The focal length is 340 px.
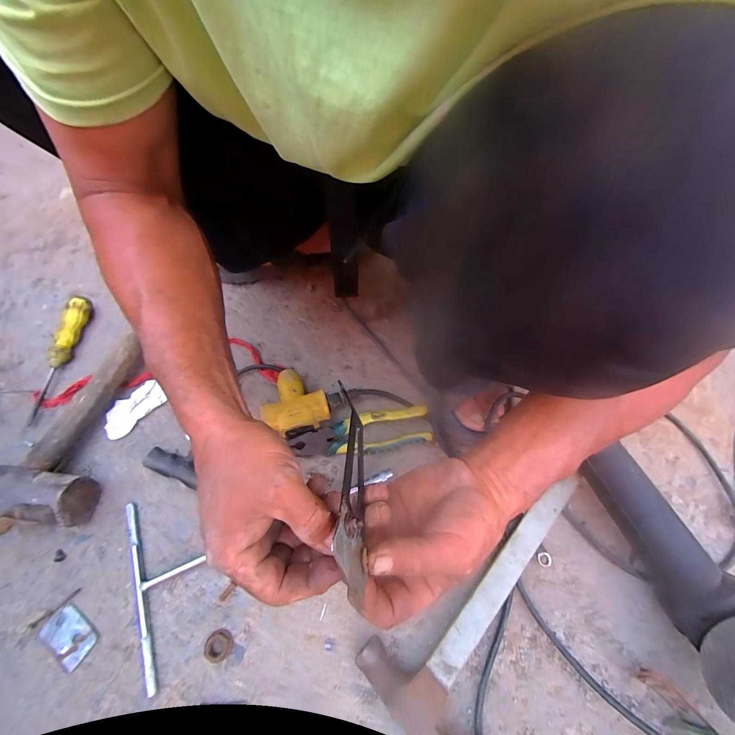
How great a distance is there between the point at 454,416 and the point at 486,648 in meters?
0.245

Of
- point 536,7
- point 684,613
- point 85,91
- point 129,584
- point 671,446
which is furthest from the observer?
point 671,446

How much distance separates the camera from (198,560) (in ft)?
1.208

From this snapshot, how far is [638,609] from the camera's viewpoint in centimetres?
36.4

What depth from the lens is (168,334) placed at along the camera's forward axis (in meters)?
0.257

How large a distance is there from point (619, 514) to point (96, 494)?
576mm

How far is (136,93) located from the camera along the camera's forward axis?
0.222m

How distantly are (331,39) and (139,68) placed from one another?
0.454 ft

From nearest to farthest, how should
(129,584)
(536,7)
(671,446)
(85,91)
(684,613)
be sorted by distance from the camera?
1. (536,7)
2. (85,91)
3. (684,613)
4. (129,584)
5. (671,446)

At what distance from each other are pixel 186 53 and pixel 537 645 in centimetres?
57.3

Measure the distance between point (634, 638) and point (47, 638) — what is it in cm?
59.0

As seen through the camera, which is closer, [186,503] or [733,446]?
[186,503]

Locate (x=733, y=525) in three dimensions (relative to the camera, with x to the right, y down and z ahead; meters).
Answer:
(0.442, 0.191, 0.411)

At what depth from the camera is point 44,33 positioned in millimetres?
182

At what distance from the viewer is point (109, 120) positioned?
0.744 feet

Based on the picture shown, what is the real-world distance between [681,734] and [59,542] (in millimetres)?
644

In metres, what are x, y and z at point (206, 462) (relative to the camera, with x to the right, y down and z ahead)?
(-0.103, 0.061, 0.219)

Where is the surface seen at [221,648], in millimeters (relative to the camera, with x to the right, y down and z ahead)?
(-142, 272, 330)

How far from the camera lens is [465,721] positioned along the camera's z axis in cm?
31.6

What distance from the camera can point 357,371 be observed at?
1.647ft

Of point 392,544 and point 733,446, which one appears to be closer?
point 392,544

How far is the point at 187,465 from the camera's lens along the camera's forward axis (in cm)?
40.5

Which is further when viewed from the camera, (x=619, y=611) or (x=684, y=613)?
(x=619, y=611)
